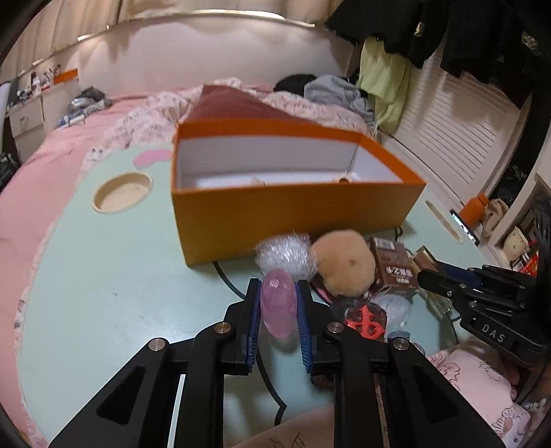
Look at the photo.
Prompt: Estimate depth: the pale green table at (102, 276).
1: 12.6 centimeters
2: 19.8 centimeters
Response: 1

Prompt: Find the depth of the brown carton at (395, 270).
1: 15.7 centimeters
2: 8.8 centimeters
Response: 1

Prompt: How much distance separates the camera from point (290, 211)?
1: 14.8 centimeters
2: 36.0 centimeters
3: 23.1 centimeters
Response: 1

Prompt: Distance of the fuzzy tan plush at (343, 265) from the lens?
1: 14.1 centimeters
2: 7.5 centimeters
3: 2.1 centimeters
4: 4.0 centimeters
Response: 1

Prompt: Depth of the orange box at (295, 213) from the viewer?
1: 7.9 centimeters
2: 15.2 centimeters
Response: 2

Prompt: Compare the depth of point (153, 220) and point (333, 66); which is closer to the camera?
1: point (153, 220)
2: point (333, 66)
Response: 1

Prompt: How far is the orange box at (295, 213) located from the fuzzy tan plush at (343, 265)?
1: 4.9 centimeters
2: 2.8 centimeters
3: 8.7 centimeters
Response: 1

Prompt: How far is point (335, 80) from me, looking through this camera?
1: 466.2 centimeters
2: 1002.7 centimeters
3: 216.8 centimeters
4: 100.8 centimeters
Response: 4

